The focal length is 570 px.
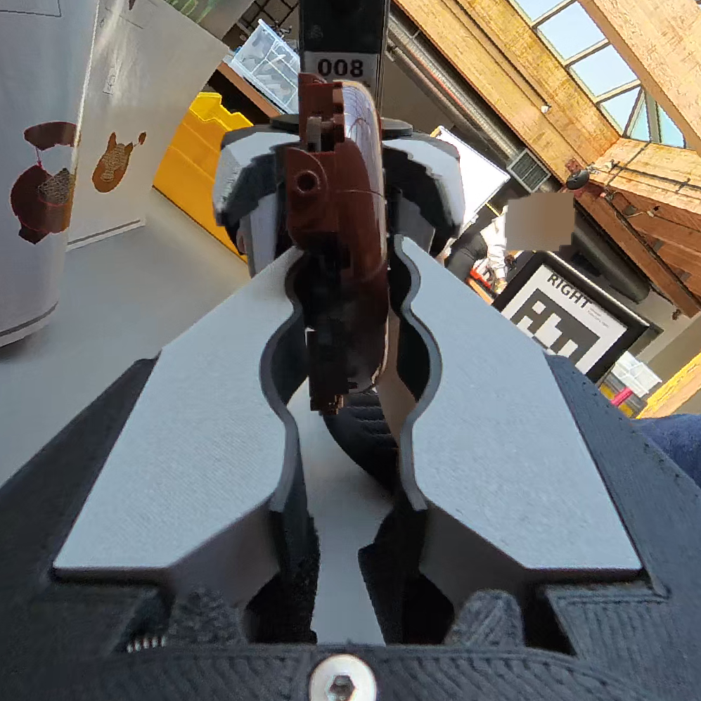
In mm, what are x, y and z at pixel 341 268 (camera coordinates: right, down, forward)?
(-2, -18, 119)

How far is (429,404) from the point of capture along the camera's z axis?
0.086 m

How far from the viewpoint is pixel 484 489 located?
7.4 centimetres

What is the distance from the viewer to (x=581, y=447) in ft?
0.260

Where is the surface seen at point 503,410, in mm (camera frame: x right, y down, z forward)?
(23, 8, 85)

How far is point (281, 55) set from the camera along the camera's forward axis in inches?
77.55

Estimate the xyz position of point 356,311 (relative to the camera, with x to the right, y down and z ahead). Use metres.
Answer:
(0.002, -0.009, 0.124)

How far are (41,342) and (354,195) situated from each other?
0.251m

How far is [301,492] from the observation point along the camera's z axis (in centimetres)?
8.4

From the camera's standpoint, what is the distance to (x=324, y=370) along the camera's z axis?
0.435 feet

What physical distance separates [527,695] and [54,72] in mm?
303

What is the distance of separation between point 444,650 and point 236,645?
20 millimetres

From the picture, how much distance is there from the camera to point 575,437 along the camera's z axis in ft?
0.264

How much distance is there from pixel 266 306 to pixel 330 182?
0.092ft

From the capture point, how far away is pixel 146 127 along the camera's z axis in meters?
0.423

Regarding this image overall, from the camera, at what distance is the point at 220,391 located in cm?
9.0
